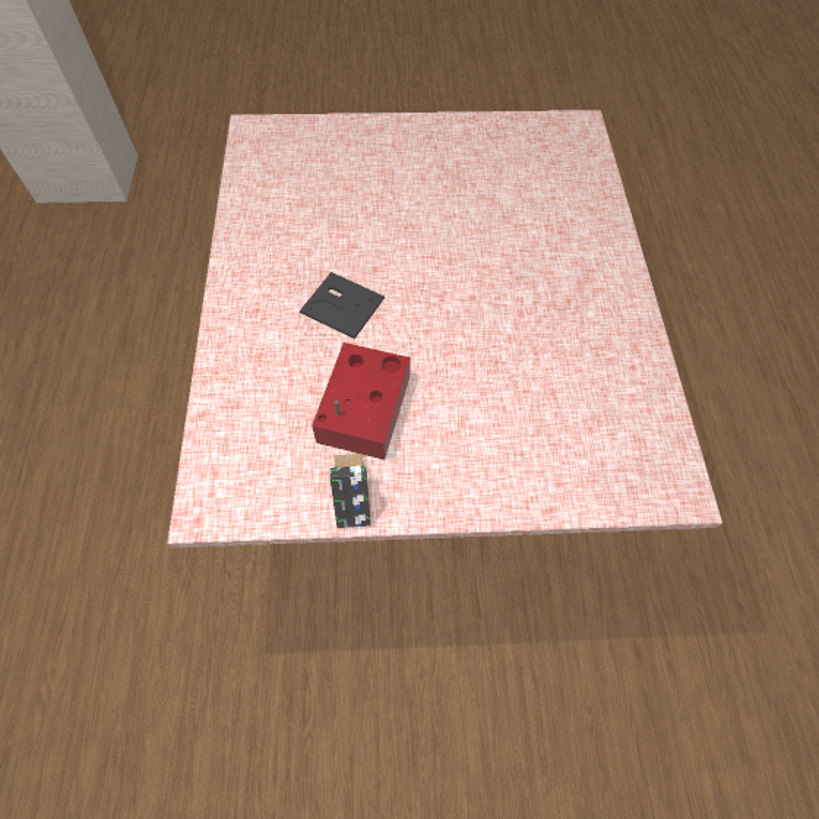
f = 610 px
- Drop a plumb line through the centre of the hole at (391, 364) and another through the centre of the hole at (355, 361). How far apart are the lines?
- Approximately 3 in.
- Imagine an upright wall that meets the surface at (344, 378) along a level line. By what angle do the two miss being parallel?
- Approximately 90°.
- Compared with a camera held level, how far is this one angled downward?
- Approximately 62°.
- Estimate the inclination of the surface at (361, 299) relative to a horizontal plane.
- Approximately 1°.
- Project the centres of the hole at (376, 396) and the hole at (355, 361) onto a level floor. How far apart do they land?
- Approximately 4 in.
